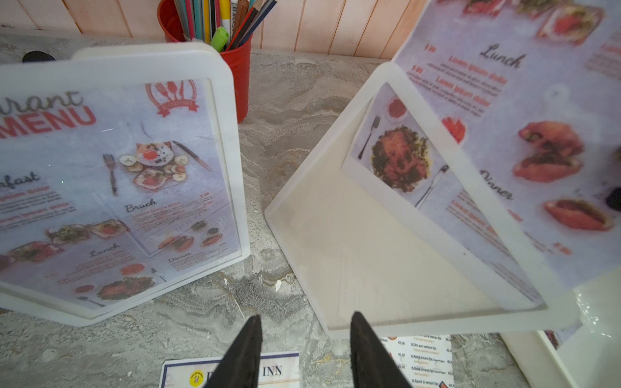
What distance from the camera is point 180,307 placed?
0.767 ft

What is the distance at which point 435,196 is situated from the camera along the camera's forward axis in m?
0.14

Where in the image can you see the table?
[286, 149]

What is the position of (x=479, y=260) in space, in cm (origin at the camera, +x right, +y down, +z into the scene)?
(9.6, 3.5, 12.7)

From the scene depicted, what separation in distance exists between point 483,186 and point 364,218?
80 millimetres

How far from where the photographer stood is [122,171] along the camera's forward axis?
0.12 meters

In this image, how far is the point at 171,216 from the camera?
6.17 inches

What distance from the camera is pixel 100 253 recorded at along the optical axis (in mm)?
149

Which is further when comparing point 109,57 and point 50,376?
point 50,376

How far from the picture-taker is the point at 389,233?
0.17 m

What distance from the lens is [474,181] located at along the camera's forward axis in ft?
0.39

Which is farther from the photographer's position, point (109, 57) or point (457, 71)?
point (457, 71)

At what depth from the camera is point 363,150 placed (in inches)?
6.41

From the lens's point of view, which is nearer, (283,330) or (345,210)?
(345,210)

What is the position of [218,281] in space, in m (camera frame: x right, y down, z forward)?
(-0.106, 0.095, 0.253)

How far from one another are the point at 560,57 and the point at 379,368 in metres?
0.13

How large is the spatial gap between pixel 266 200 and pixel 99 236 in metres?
0.18

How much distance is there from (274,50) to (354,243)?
1.237 feet

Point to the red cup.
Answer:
(239, 80)

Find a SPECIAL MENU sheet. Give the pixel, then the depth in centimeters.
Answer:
(114, 183), 11.9 centimeters
